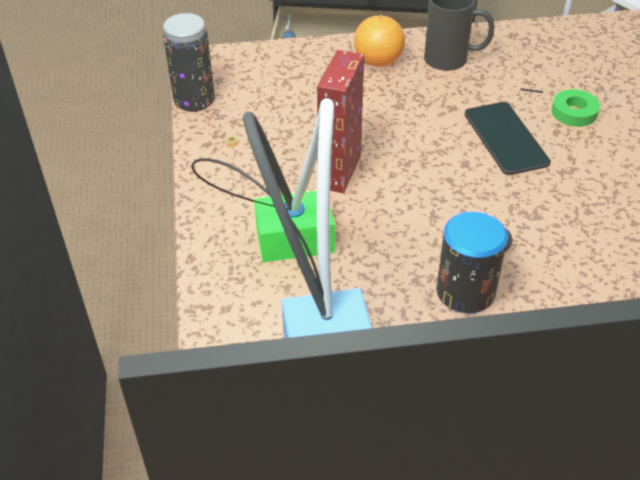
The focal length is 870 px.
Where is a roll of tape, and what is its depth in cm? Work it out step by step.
Location: (573, 114)
Edges: (553, 103), (597, 112)
Apparent size = √((597 - 553)² + (112 - 103)²) = 45 px
Physical size ≈ 6.6 cm
Depth = focal length × physical size / apparent size = 870 × 6.6 / 45 = 127.6 cm
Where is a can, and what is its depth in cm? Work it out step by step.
Location: (471, 261)
Edges: (440, 257), (501, 267)
Apparent size = √((501 - 440)² + (267 - 257)²) = 62 px
Physical size ≈ 7.2 cm
Depth = focal length × physical size / apparent size = 870 × 7.2 / 62 = 101.0 cm
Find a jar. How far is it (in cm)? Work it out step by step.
Location: (189, 62)
Edges: (182, 14), (196, 111)
Apparent size = √((196 - 182)² + (111 - 14)²) = 98 px
Physical size ≈ 14.7 cm
Depth = focal length × physical size / apparent size = 870 × 14.7 / 98 = 130.5 cm
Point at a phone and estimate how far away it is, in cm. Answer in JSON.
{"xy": [507, 138], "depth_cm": 128.3}
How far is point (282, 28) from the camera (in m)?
2.797
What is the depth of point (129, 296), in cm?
227.9
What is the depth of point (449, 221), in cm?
102.1
